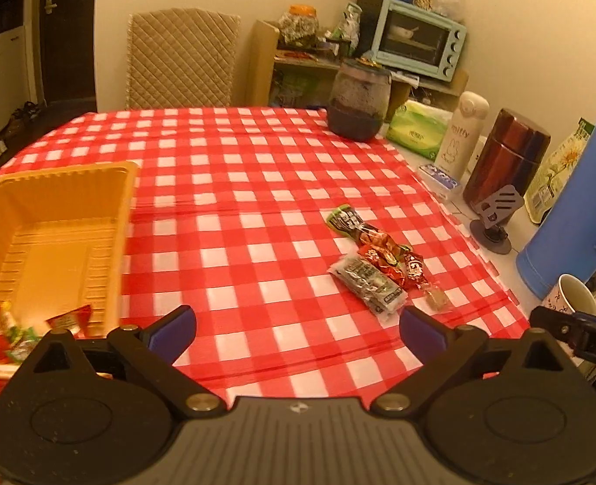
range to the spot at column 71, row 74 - 87 inches.
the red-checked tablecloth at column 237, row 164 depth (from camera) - 20 inches.
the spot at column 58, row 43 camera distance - 77 inches.
